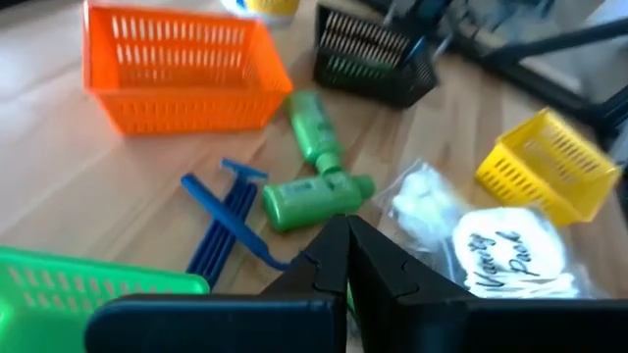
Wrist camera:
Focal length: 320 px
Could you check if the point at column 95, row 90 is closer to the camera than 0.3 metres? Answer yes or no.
yes

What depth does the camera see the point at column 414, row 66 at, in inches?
17.0

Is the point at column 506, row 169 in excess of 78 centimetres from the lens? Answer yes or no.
no

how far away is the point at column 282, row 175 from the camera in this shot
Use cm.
29.2

